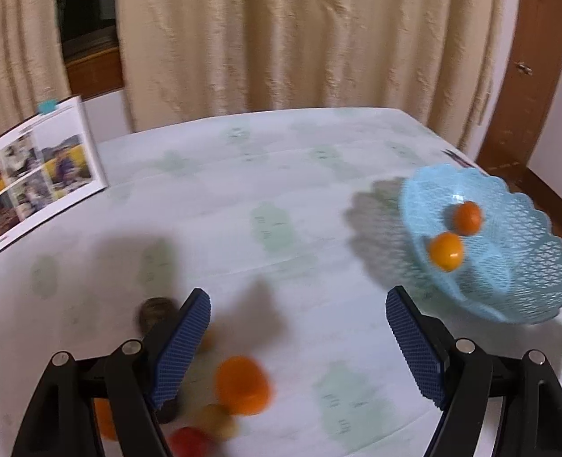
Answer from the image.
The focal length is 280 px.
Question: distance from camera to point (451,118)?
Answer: 78.6 cm

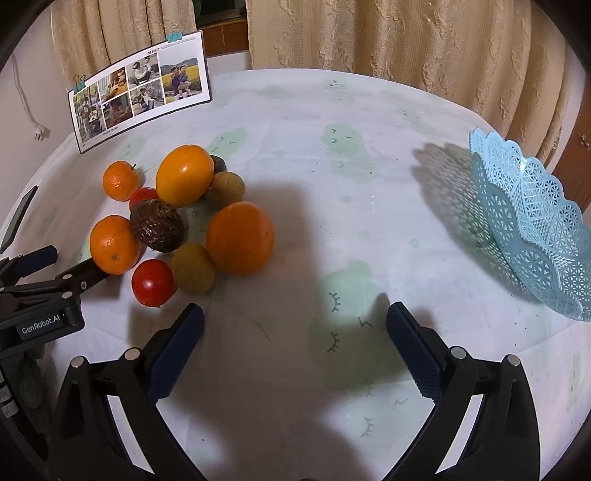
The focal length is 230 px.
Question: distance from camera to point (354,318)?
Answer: 11.1 cm

